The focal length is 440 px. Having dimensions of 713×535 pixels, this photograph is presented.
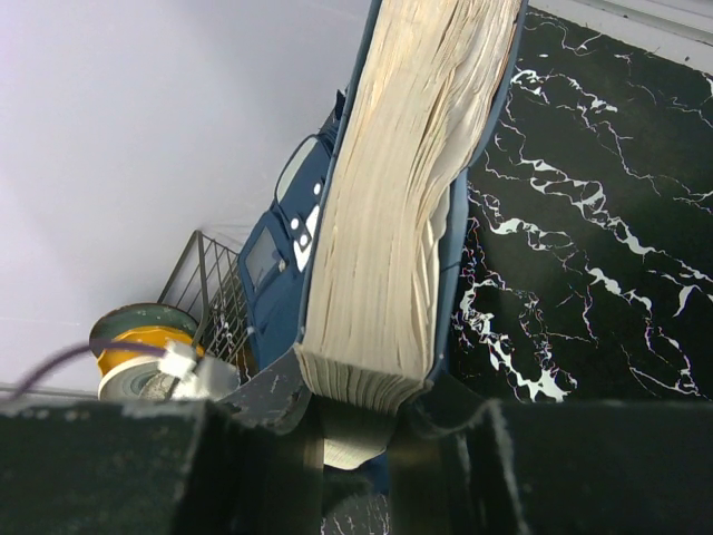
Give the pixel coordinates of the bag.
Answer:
[280,256]

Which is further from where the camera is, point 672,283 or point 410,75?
point 672,283

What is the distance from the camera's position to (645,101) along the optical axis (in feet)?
1.12

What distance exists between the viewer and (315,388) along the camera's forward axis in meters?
0.09

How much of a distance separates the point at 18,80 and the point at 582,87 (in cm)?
70.6

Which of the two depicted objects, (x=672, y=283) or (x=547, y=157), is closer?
(x=672, y=283)

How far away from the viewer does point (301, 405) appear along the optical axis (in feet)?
0.28

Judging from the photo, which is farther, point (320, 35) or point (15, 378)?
point (15, 378)

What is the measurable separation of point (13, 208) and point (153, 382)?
0.37 m

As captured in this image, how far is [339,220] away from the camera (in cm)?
8.5

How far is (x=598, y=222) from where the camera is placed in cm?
34.7

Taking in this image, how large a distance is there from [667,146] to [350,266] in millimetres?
342

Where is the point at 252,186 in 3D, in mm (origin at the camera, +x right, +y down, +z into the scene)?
(-206, -162, 826)

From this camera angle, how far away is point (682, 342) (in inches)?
11.10

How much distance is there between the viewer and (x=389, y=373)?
0.08 m

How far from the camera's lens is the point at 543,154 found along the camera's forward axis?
0.41m

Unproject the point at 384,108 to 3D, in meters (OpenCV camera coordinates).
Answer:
(0.005, -0.032, 0.086)
